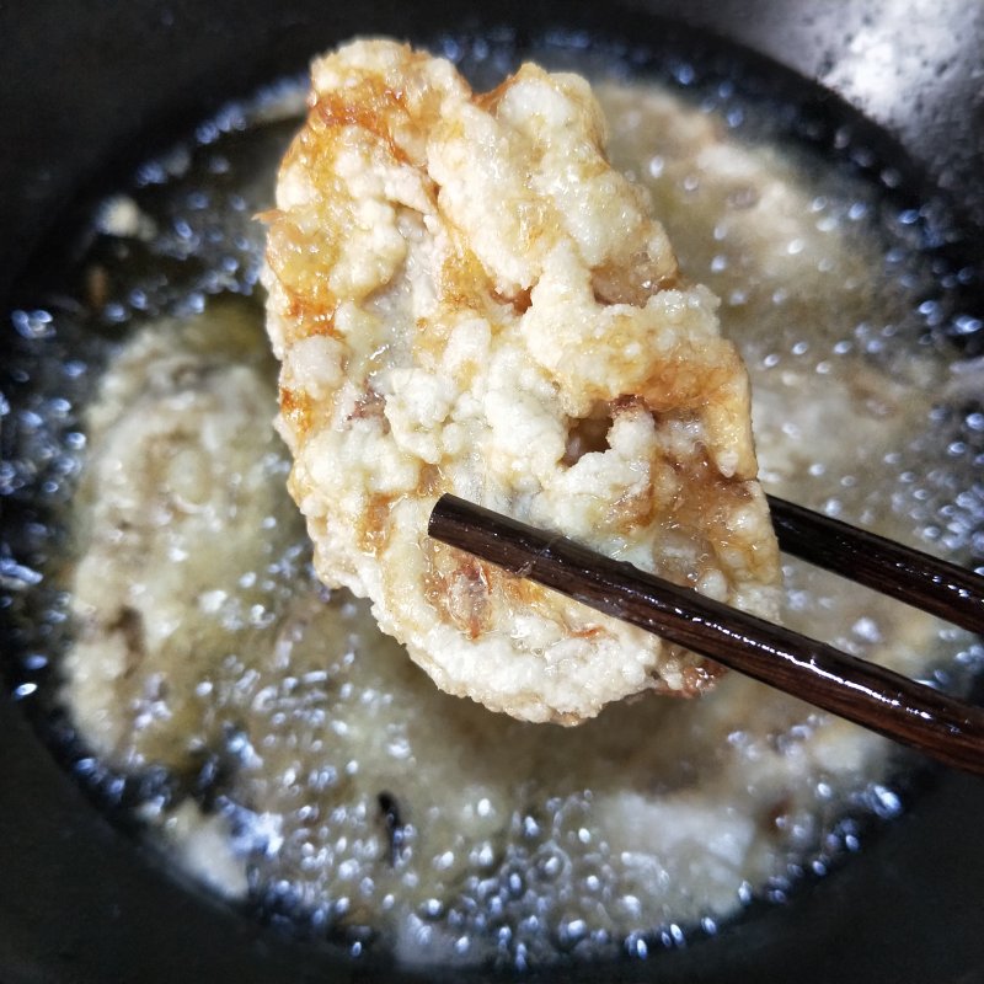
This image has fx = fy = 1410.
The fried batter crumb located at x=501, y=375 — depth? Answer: 19.9 centimetres
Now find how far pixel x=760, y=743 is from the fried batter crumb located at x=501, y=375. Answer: 9.5 centimetres
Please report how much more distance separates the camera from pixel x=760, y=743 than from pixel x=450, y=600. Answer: 4.8 centimetres
